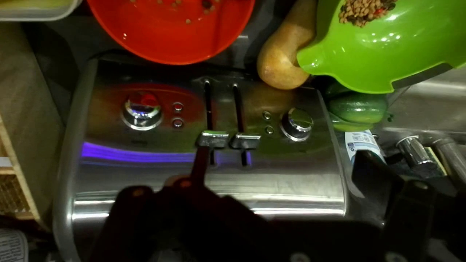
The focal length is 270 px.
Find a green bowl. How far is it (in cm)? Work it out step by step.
Location: (372, 55)
Edges: (381, 18), (381, 93)
Span in the image = 93 - 18 = 75 px
Actual span ≈ 8.2 cm
Depth = focal length · actual span / span in the image = 270 · 8.2 / 75 = 29.5 cm
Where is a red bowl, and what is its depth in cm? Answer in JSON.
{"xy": [146, 24], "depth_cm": 26.6}
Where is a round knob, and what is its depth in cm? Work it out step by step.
Location: (296, 120)
Edges: (282, 117), (310, 131)
Span in the image = √((310 - 282)² + (131 - 117)²) = 31 px
Actual span ≈ 3.3 cm
Depth = focal length · actual span / span in the image = 270 · 3.3 / 31 = 28.7 cm
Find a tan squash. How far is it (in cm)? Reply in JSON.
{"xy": [280, 72], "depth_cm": 28.5}
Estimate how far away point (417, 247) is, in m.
0.072
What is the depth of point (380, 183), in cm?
13.2
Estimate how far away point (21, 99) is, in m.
0.275
